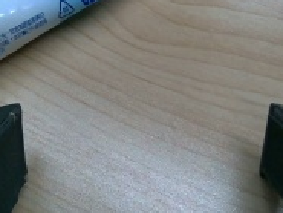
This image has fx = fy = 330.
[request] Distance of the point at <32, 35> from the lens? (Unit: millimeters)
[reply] 117mm
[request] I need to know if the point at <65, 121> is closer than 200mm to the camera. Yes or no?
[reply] Yes
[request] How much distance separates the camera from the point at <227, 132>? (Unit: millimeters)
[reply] 115mm
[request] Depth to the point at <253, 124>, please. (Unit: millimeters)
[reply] 117mm
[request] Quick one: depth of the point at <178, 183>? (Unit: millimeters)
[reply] 105mm
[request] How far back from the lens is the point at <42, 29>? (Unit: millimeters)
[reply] 118mm
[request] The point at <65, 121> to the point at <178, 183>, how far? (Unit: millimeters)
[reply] 43mm
